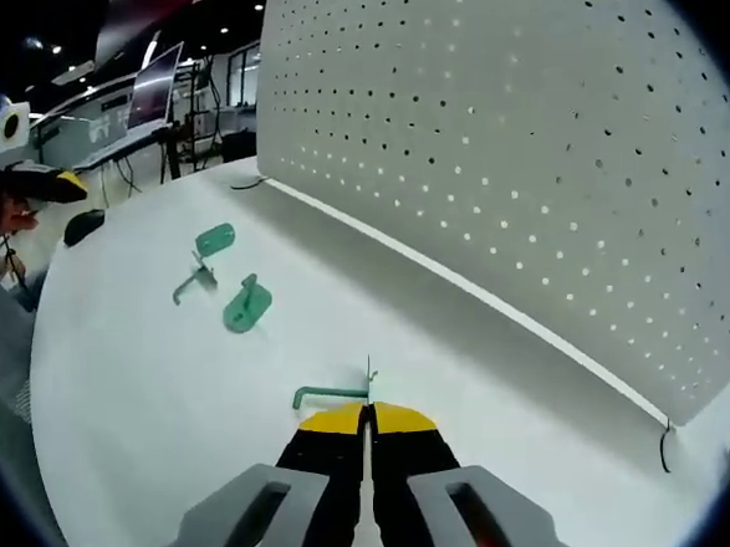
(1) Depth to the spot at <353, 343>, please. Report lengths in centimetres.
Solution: I'd estimate 17.5 cm.
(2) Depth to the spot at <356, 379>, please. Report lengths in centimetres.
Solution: I'd estimate 15.3 cm.
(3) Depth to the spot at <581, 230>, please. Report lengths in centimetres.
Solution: I'd estimate 13.9 cm.
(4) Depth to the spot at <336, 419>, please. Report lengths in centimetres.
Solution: I'd estimate 8.5 cm.
